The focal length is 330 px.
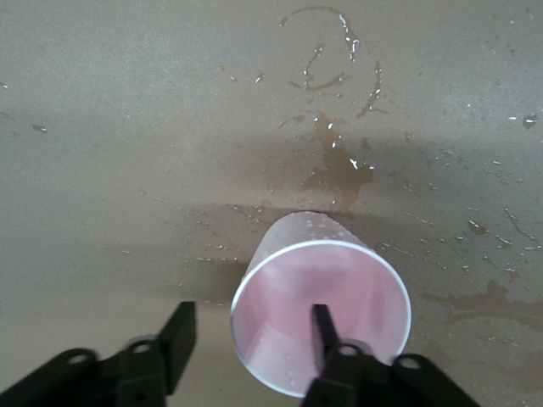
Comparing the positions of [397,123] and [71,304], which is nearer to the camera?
[397,123]

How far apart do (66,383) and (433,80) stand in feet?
0.727

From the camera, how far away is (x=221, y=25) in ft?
0.607

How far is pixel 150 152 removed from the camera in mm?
203

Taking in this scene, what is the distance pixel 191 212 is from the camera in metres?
0.212

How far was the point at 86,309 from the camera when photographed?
0.230m

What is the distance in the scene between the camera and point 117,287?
225 mm

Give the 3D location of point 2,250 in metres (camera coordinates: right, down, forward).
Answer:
(-0.182, 0.029, 0.218)

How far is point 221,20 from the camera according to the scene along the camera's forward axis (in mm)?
184

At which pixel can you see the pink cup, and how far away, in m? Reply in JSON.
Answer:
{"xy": [360, 297], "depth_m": 0.181}

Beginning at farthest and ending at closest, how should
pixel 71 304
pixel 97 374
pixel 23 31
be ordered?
pixel 71 304 > pixel 23 31 > pixel 97 374

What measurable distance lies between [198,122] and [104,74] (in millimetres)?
60

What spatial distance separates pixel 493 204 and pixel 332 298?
121 mm

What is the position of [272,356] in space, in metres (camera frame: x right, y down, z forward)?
(-0.001, 0.070, 0.153)

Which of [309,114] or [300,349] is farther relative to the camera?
[309,114]

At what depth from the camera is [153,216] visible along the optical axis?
21.3cm

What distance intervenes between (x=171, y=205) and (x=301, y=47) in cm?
12.4

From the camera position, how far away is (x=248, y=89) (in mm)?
194
